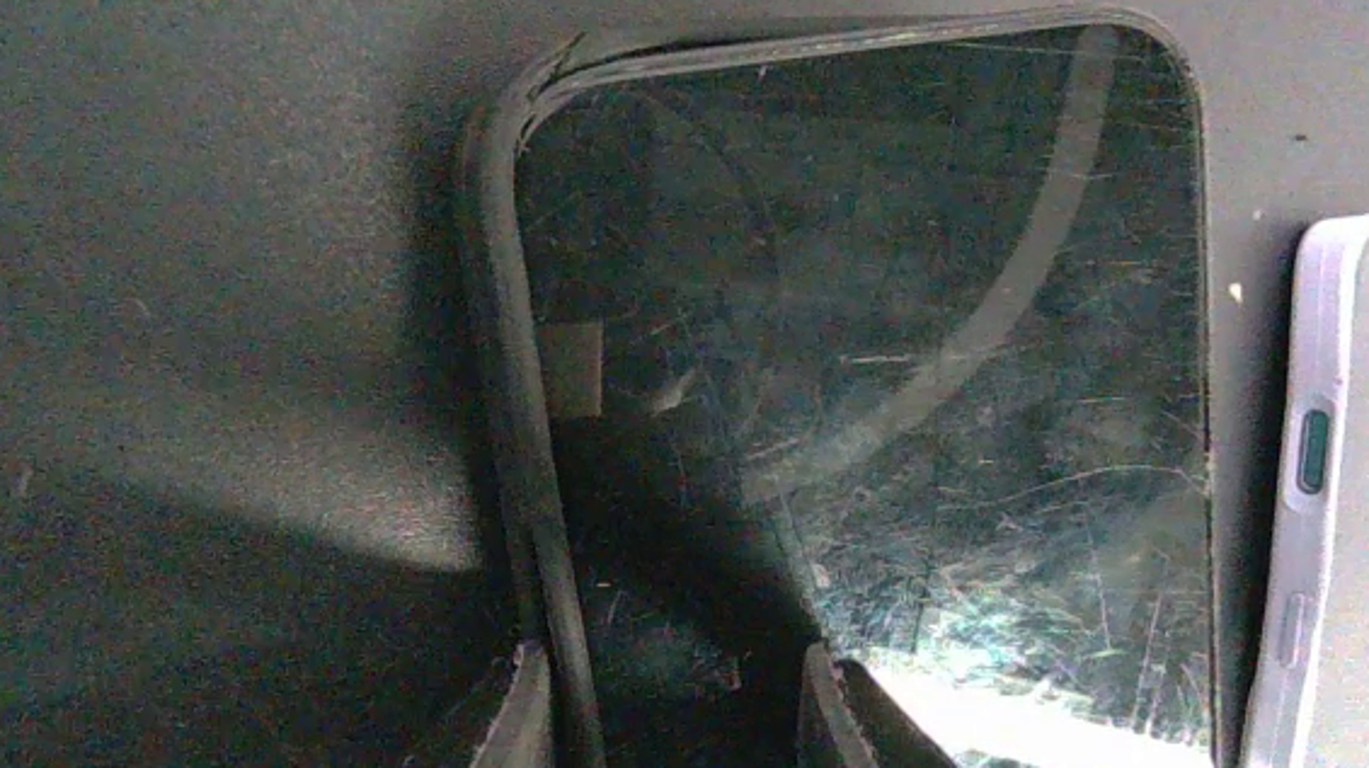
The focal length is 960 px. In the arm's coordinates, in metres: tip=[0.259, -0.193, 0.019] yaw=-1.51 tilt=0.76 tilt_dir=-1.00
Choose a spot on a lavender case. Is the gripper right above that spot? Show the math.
Lavender case: pixel (1338, 522)
Spot straight below the gripper: (674, 713)
Offset right in the picture ~ 0.196 m
Offset up in the picture ~ -0.011 m (measured in the arm's xy plane; from this camera angle, the point appears above the landing spot)
Picture right, in the arm's axes = (cos(yaw), sin(yaw)) = (cos(-1.51), sin(-1.51)) = (0.061, -0.998)
Picture up, in the arm's axes = (-sin(yaw), cos(yaw)) = (0.998, 0.061)
Move = offset right * picture right + offset up * picture up = 0.196 * (0.061, -0.998) + (-0.011) * (0.998, 0.061) = (0.001, -0.196) m
Target = tip + move = (0.259, -0.193) + (0.001, -0.196) = (0.260, -0.389) m
Length of the move = sqrt(0.001**2 + (-0.196)**2) = 0.196 m
Lined up (within 0.02 m)? 0.196 >= 0.02, so no
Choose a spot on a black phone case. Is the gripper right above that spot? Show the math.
Black phone case: pixel (495, 352)
Spot straight below the gripper: (674, 713)
Offset right in the picture ~ -0.016 m
Offset up in the picture ~ 0.037 m
Picture right, in the arm's axes = (cos(yaw), sin(yaw)) = (cos(-1.51), sin(-1.51)) = (0.061, -0.998)
Picture up, in the arm's axes = (-sin(yaw), cos(yaw)) = (0.998, 0.061)
Move = offset right * picture right + offset up * picture up = -0.016 * (0.061, -0.998) + 0.037 * (0.998, 0.061) = (0.036, 0.018) m
Target = tip + move = (0.259, -0.193) + (0.036, 0.018) = (0.295, -0.175) m
Length of the move = sqrt(0.036**2 + 0.018**2) = 0.040 m
Lined up (within 0.02 m)? 0.040 >= 0.02, so no
